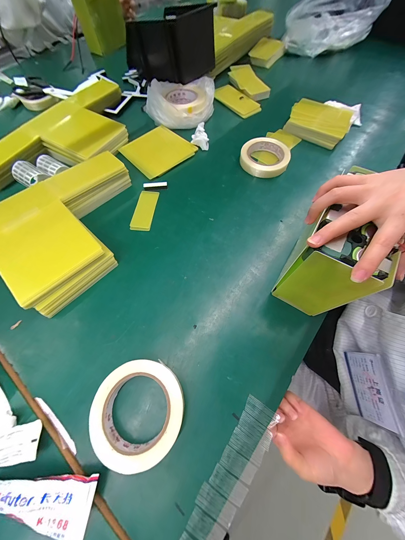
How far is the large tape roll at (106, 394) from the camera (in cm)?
24.5
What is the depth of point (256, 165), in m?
0.439
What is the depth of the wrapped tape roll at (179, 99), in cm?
52.4
